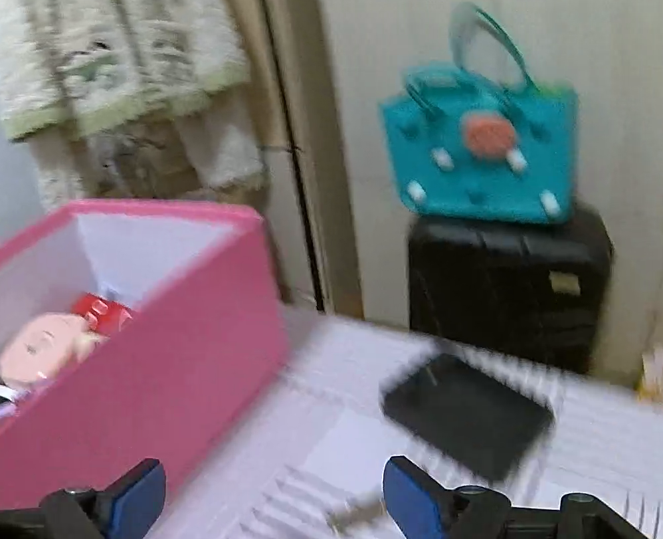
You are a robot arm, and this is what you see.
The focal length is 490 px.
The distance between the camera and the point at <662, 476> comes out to 0.223 m.
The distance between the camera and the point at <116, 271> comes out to 0.387 m.
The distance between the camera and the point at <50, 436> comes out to 0.168 m.
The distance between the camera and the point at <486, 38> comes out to 0.828 m.
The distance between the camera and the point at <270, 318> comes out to 0.306 m.
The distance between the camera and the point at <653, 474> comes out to 0.226 m.
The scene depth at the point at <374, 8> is 0.894 m.
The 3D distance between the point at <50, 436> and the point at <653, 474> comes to 0.313 m.
